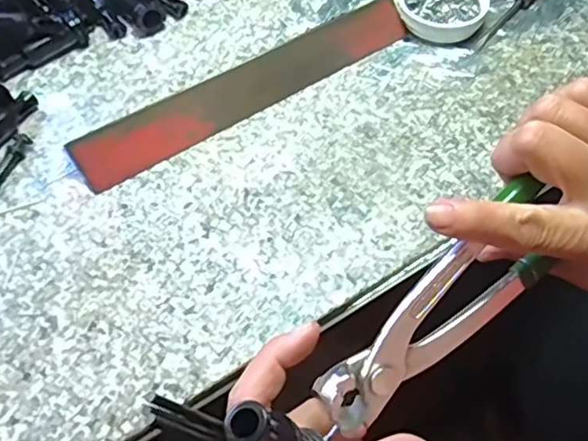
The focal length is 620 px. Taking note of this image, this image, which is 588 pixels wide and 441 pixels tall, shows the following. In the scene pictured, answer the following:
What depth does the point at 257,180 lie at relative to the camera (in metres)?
0.42

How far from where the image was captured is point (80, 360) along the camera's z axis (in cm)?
36.5

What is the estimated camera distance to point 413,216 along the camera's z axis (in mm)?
397

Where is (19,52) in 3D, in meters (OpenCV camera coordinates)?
(-0.195, -0.123, 0.483)

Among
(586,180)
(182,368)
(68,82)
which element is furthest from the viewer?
(68,82)

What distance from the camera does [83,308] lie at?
0.38 meters

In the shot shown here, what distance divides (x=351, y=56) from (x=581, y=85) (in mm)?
245

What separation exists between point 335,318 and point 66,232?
0.17 meters

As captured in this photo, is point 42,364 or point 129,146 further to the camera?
point 129,146

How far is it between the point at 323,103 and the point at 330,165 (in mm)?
59

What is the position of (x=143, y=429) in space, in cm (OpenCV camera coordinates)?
(-7.4, 10.5, 34.3)

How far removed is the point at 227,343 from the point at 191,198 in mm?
104

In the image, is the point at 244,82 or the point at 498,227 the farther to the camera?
the point at 244,82

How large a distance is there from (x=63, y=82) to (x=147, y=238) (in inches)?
6.37

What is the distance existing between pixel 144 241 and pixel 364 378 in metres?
0.20

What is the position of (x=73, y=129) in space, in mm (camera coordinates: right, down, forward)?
(-149, -64, 459)

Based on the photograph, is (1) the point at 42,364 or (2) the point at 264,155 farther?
(2) the point at 264,155

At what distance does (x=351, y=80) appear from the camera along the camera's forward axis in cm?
47.0

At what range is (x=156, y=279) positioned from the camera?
38.8 centimetres

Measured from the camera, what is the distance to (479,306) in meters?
0.27

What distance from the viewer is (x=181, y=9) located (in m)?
0.52

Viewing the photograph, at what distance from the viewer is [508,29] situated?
19.54 inches

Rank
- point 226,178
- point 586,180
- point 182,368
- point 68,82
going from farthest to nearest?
point 68,82
point 226,178
point 182,368
point 586,180
